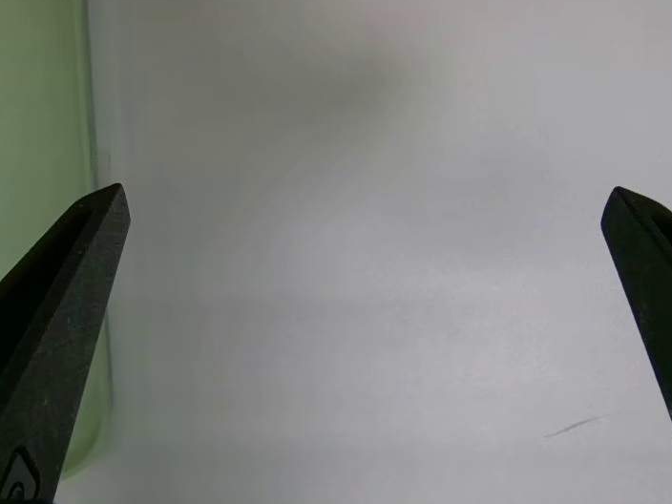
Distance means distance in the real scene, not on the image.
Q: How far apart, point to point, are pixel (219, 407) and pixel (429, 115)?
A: 15.4 cm
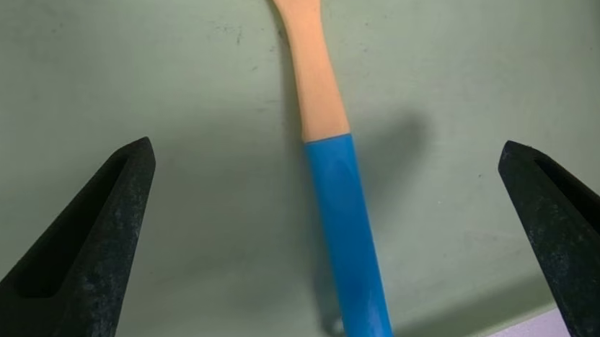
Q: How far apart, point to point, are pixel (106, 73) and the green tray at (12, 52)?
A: 2.8 cm
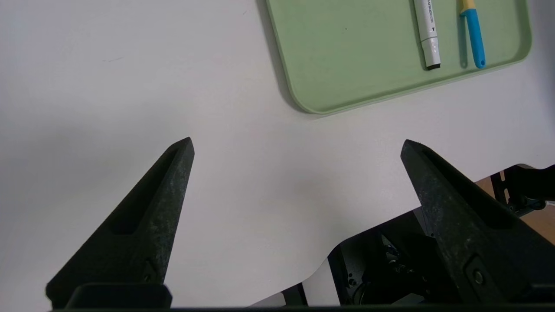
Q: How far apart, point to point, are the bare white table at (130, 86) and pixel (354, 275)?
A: 40.1 cm
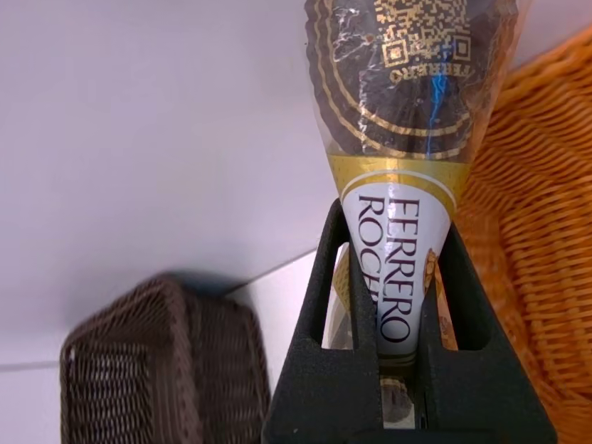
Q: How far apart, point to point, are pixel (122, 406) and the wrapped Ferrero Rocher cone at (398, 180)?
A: 62.0 cm
